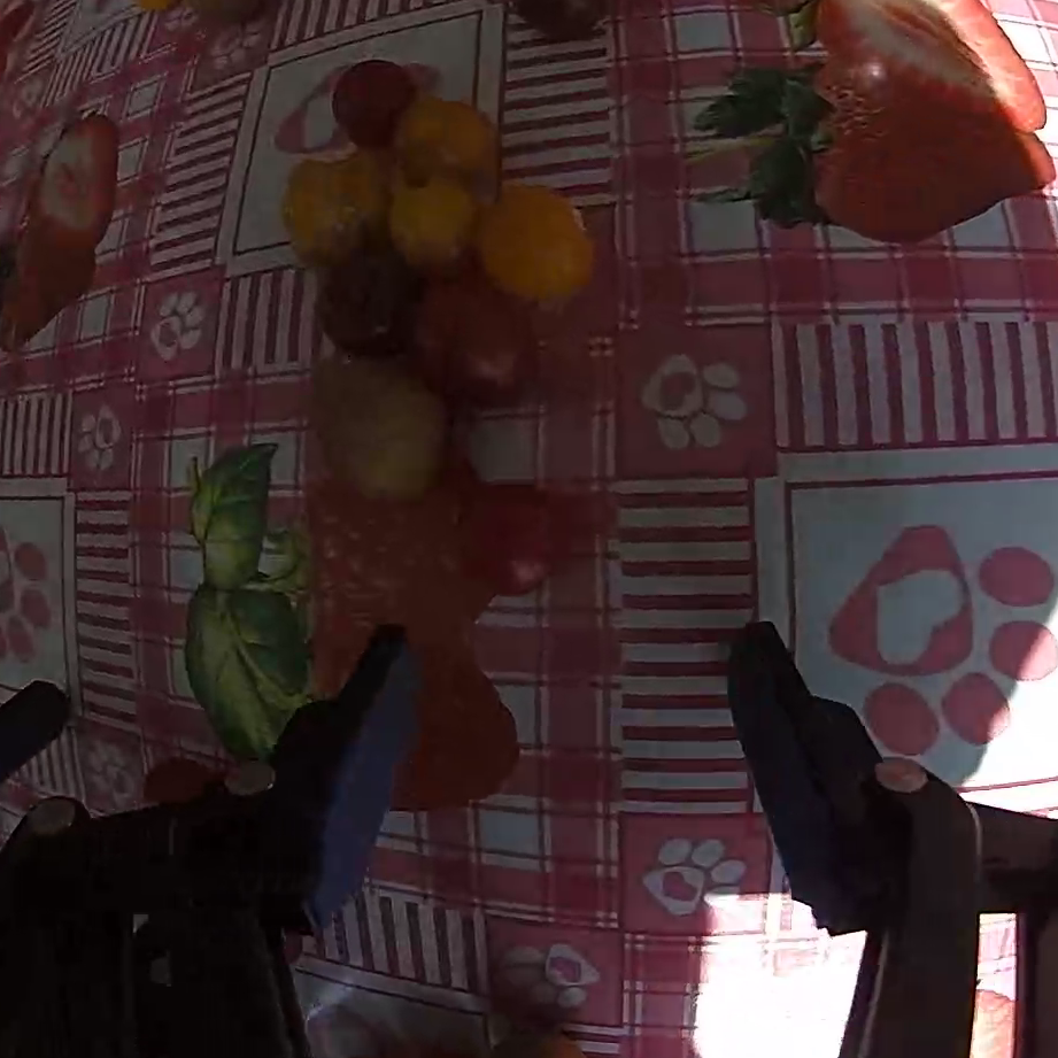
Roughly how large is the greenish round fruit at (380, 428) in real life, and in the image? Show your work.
Actual size ≈ 2.5 cm
Endpoints: (380, 358), (380, 499)
Size in the image = 499 − 358 = 141 px
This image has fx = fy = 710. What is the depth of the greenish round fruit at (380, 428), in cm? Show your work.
Distance from the camera = focal length × actual size / size in the image = 710 × 2.5 / 141 = 12.6 cm
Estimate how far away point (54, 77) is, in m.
0.192
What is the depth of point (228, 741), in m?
0.143
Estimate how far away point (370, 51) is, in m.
0.155
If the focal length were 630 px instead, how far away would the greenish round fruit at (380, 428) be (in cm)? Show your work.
Distance from the camera = focal length × actual size / size in the image = 630 × 2.5 / 141 = 11.2 cm
